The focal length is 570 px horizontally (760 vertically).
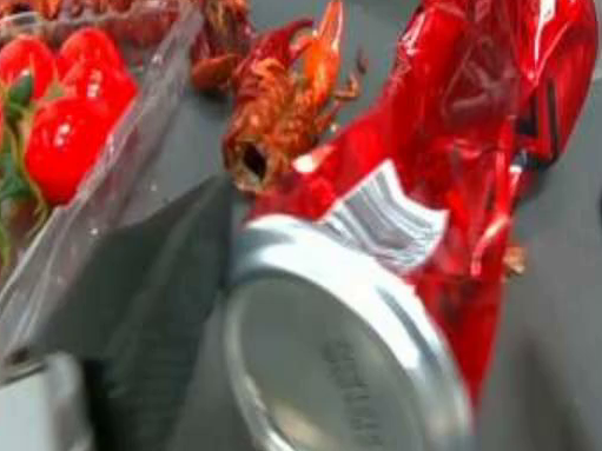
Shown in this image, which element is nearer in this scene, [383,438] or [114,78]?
[383,438]

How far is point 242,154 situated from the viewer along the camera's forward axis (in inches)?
8.02

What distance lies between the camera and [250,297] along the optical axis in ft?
0.39

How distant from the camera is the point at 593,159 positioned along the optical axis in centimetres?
18.9

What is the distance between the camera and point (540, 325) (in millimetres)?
148

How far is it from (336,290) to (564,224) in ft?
0.33

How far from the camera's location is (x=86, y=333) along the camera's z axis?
0.296ft

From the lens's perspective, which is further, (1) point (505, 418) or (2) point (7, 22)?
(2) point (7, 22)

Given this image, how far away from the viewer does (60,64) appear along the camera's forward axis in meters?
0.25

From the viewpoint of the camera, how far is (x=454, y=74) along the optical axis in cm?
15.0

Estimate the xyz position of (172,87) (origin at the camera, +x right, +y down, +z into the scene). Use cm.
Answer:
(-5.6, -4.6, 26.0)

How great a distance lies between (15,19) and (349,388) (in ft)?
0.82

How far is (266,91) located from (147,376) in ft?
0.42

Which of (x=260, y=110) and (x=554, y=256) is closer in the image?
(x=554, y=256)

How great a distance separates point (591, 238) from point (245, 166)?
0.381 feet

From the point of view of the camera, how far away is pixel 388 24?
299 mm

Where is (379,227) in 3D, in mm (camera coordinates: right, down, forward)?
(17, 0, 120)

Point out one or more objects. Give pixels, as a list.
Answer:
- can (463, 112)
